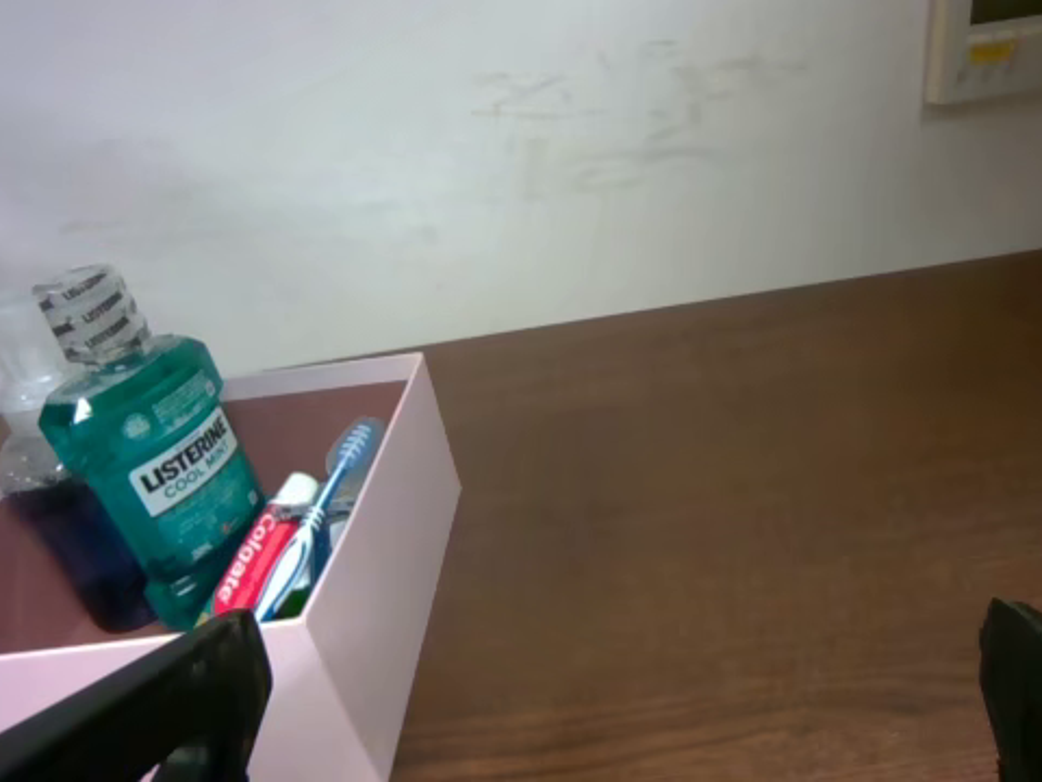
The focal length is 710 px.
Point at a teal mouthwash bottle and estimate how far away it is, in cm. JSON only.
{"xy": [135, 424], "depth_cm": 30.0}
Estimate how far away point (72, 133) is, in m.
0.529
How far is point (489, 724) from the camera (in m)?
0.284
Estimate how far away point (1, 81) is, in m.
0.509
